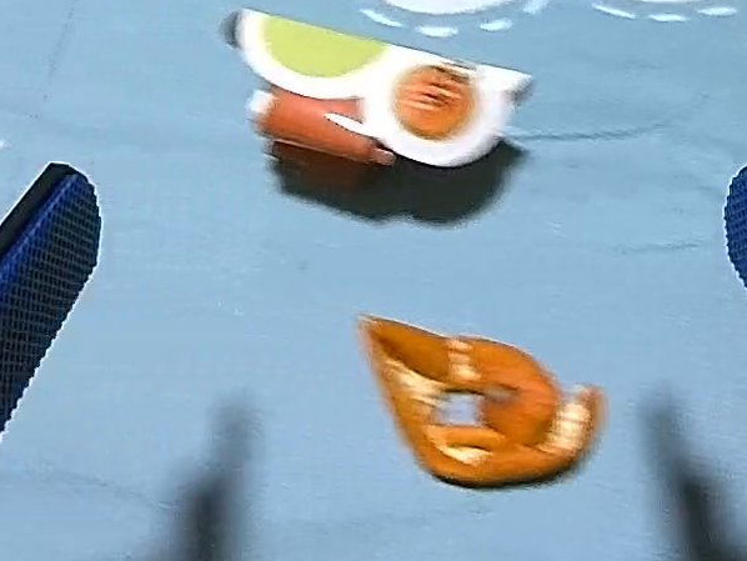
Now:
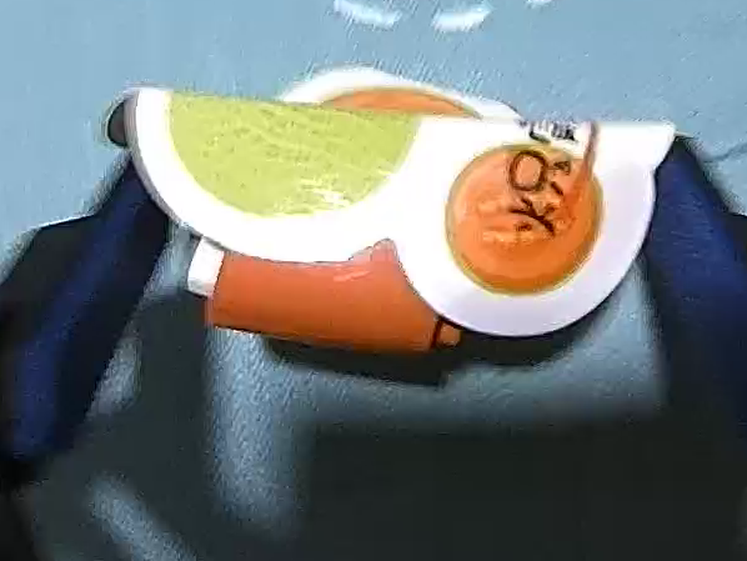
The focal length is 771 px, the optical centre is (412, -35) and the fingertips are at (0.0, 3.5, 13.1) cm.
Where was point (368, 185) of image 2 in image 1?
[354, 67]
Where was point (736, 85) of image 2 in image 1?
[604, 98]
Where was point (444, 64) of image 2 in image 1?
[418, 46]
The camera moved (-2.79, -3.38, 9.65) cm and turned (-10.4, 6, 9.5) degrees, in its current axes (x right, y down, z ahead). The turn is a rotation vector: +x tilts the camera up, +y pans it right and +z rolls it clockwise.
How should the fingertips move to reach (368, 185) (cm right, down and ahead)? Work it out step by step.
Same point in image 1: (354, 67)
Lens distortion: small
Corrected for the turn = (354, 67) rotated by (10.4, -6, -9.5) degrees = (279, -58)
Disparity in y = -58 - 185 = -243 px
Pixels from centre = -58 - (-35) = -23 px
Depth = (focal length * move down - pixels from centre * move ahead) / disparity = (771 * (-3.38) - (-23) * 9.65) / (-243) = (-2605.98 - (-221.95)) / (-243) = -2384.03 / (-243) = 9.8 cm
Right of the camera = (x - centre x) * depth / focal length = (368 - 412) * 9.8 / 771 = -0.6 cm
Down from the camera = (y - centre y) * depth / focal length = (185 - (-35)) * 9.8 / 771 = 2.8 cm
Offset = (right, down, depth) - fingertips = (-0.6, 2.8, 9.8) - (0.0, 3.5, 13.1) = (-0.6, -0.7, -3.3) cm
If I closed now, would that point be between the fingertips? maybe
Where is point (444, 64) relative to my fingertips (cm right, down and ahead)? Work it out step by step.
Same point in image 1: (418, 46)
Lens distortion: small
Corrected for the turn = (418, 46) rotated by (10.4, -6, -9.5) degrees = (339, -89)
Disparity in y = -89 - 64 = -153 px
Pixels from centre = -89 - (-35) = -54 px
Depth = (focal length * move down - pixels from centre * move ahead) / disparity = (771 * (-3.38) - (-54) * 9.65) / (-153) = (-2605.98 - (-521.1)) / (-153) = -2084.88 / (-153) = 13.6 cm
Right of the camera = (x - centre x) * depth / focal length = (444 - 412) * 13.6 / 771 = 0.6 cm
Down from the camera = (y - centre y) * depth / focal length = (64 - (-35)) * 13.6 / 771 = 1.7 cm
Offset = (right, down, depth) - fingertips = (0.6, 1.7, 13.6) - (0.0, 3.5, 13.1) = (0.6, -1.8, 0.5) cm
If I closed now, would that point be between the fingertips? maybe
